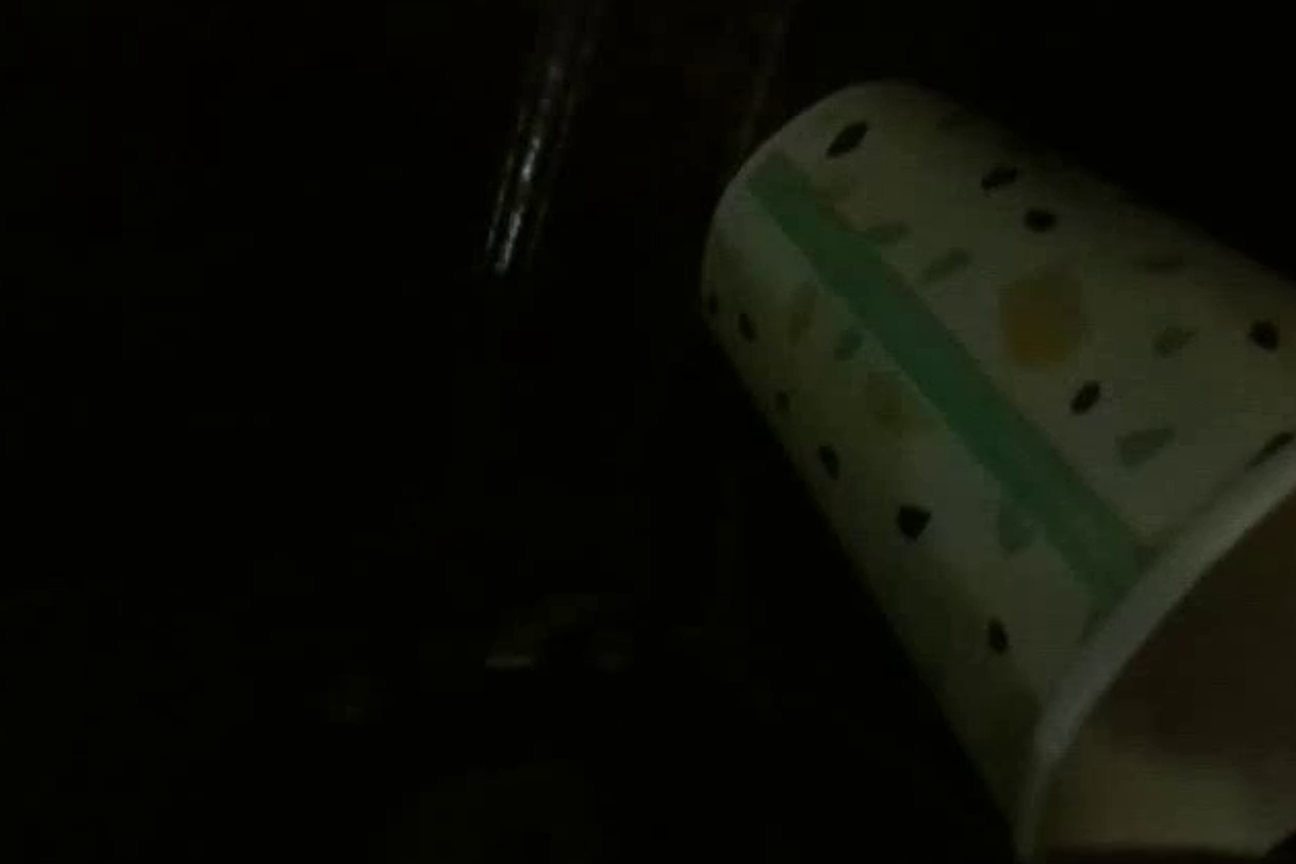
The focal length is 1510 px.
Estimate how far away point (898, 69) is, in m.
0.249
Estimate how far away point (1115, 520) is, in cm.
17.1
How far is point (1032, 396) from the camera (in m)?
0.185
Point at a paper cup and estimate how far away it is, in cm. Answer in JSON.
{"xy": [1121, 450], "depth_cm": 17.5}
